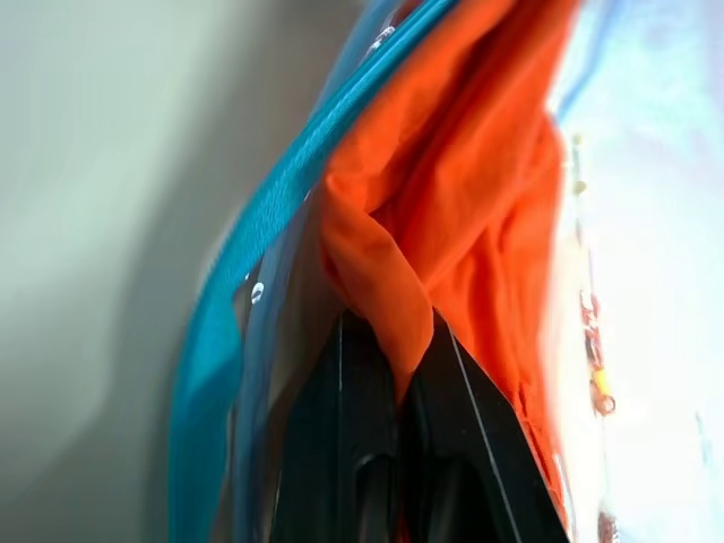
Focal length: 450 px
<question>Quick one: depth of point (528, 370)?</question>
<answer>approximately 13.2 cm</answer>
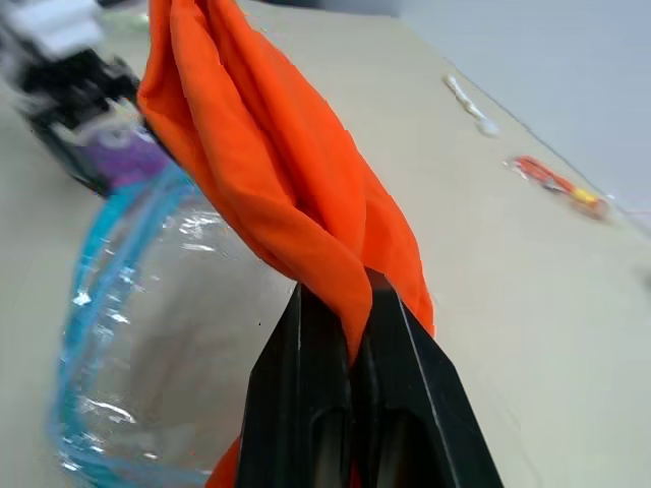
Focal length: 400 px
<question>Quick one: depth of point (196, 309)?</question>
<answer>approximately 30.3 cm</answer>
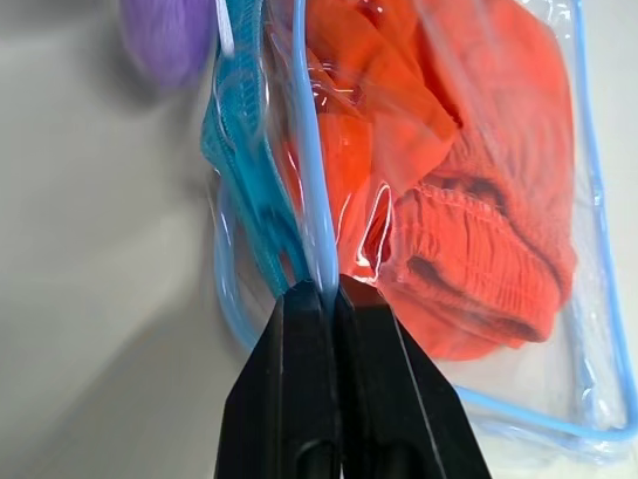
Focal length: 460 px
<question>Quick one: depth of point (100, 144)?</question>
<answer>approximately 10.9 cm</answer>
